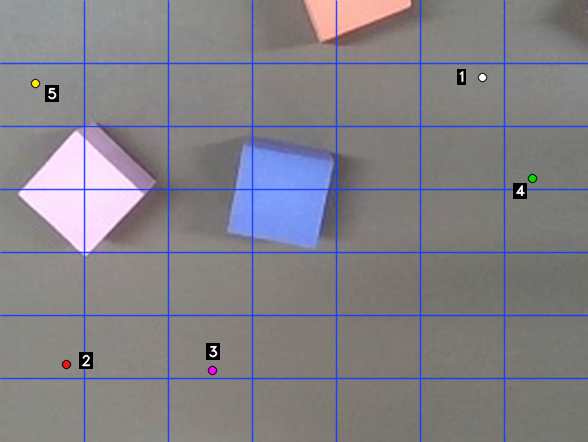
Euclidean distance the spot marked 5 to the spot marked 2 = 0.213m
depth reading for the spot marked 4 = 0.622m
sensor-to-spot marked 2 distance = 0.640m
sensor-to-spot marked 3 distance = 0.644m
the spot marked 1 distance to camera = 0.606m
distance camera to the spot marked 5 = 0.598m
